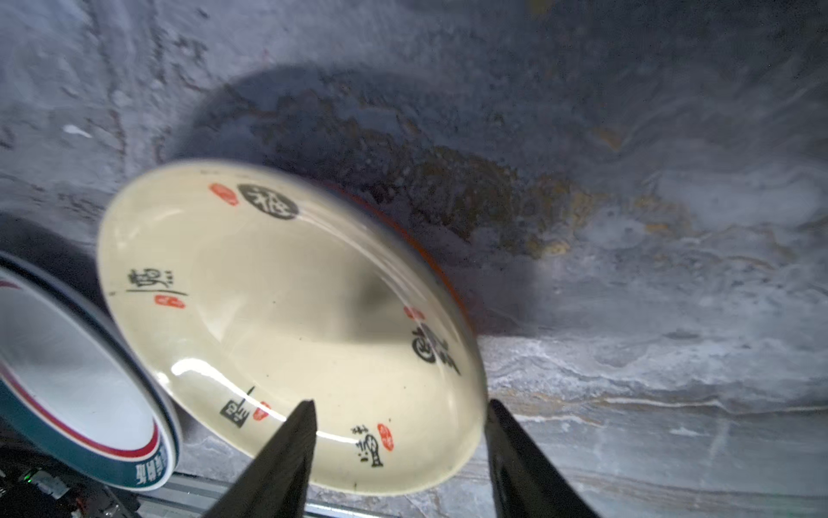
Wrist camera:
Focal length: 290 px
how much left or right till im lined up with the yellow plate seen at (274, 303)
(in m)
Approximately 0.051 metres to the left.
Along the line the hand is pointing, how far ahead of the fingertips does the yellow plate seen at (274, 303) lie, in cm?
Around 3.8 centimetres to go.
